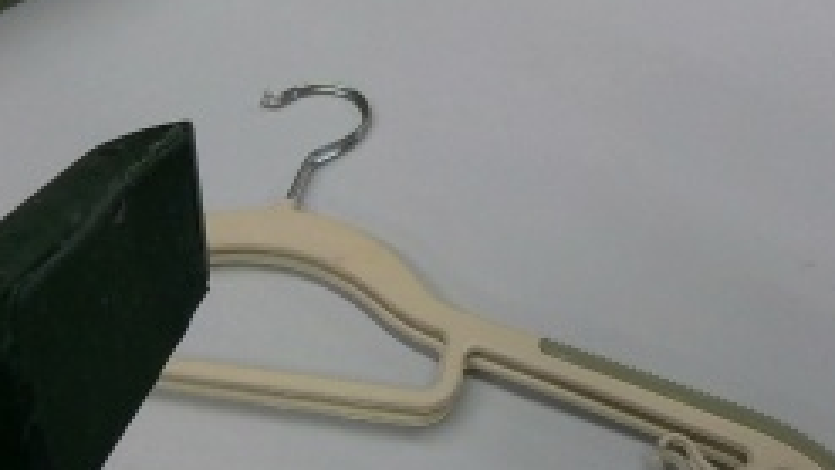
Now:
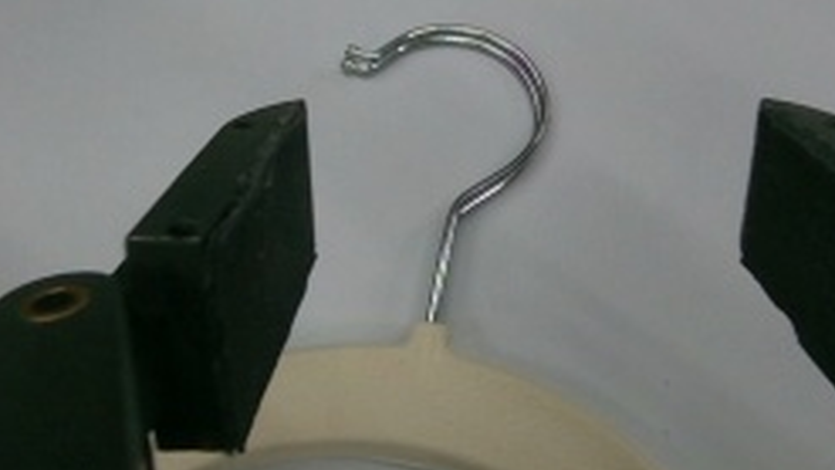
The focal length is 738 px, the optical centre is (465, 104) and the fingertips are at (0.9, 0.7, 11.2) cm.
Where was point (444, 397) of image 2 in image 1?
[286, 226]
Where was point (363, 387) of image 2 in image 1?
[247, 220]
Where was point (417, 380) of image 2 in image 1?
[274, 221]
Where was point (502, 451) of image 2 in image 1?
[311, 245]
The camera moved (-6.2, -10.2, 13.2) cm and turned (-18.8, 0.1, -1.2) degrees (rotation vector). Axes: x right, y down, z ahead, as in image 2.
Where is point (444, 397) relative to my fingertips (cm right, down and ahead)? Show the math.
Same point in image 1: (286, 226)
Lens distortion: small
With the camera's turn undone = (286, 226) rotated by (18.8, -0.1, 1.2) degrees = (285, -22)
Disparity in y = -22 - 397 = -419 px
Pixels from centre = -22 - 104 = -126 px
Depth = (focal length * move down - pixels from centre * move ahead) / disparity = (738 * (-10.2) - (-126) * 13.2) / (-419) = (-7527.6 - (-1663.2)) / (-419) = -5864.4 / (-419) = 14.0 cm
Right of the camera = (x - centre x) * depth / focal length = (444 - 465) * 14.0 / 738 = -0.4 cm
Down from the camera = (y - centre y) * depth / focal length = (397 - 104) * 14.0 / 738 = 5.6 cm
From the fingertips = (right, down, depth) - fingertips = (-0.4, 5.6, 14.0) - (0.9, 0.7, 11.2) = (-1.3, 4.9, 2.8) cm
Is that point where the fingertips would close? no
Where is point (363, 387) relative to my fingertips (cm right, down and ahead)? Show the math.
Same point in image 1: (247, 220)
Lens distortion: small
With the camera's turn undone = (247, 220) rotated by (18.8, -0.1, 1.2) degrees = (245, -29)
Disparity in y = -29 - 387 = -416 px
Pixels from centre = -29 - 104 = -133 px
Depth = (focal length * move down - pixels from centre * move ahead) / disparity = (738 * (-10.2) - (-133) * 13.2) / (-416) = (-7527.6 - (-1755.6)) / (-416) = -5772 / (-416) = 13.9 cm
Right of the camera = (x - centre x) * depth / focal length = (363 - 465) * 13.9 / 738 = -1.9 cm
Down from the camera = (y - centre y) * depth / focal length = (387 - 104) * 13.9 / 738 = 5.3 cm
From the fingertips = (right, down, depth) - fingertips = (-1.9, 5.3, 13.9) - (0.9, 0.7, 11.2) = (-2.8, 4.6, 2.7) cm
Is that point where the fingertips would close? no
